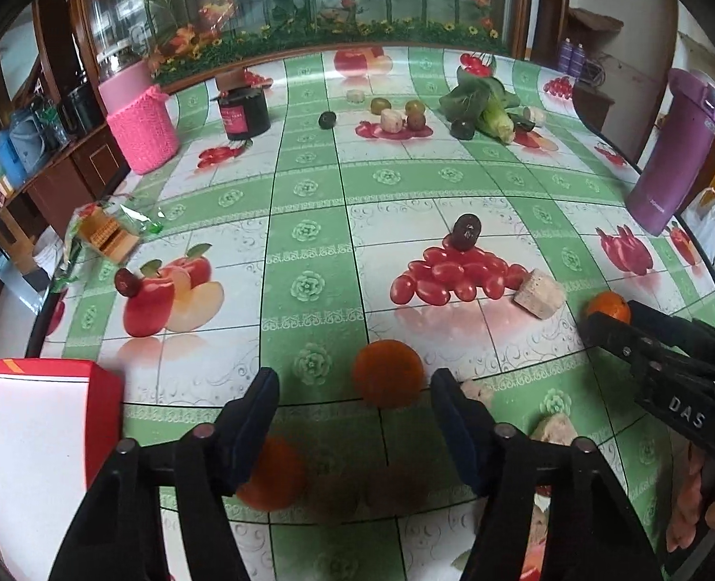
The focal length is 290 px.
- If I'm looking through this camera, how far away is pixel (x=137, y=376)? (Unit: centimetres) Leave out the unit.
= 13.8
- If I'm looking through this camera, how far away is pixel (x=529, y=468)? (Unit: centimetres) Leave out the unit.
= 5.7
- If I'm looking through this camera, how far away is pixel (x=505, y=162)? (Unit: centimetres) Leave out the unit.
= 25.4
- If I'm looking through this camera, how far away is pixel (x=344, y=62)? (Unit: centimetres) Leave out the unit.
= 35.0
